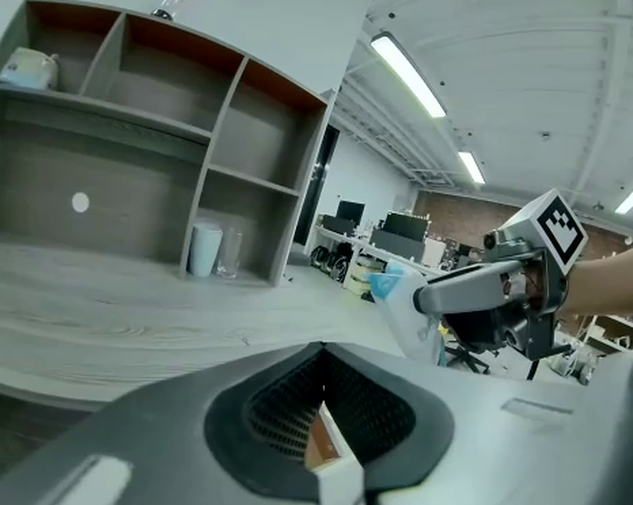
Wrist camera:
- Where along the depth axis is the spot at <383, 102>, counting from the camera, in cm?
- Close to 258.5 cm.
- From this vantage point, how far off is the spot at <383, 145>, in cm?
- 393.6 cm, roughly.
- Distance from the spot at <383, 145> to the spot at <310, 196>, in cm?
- About 197.1 cm, straight-line.
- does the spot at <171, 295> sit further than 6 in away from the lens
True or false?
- True
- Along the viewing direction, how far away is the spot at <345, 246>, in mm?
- Close to 3734 mm.
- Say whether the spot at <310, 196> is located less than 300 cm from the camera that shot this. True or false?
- False
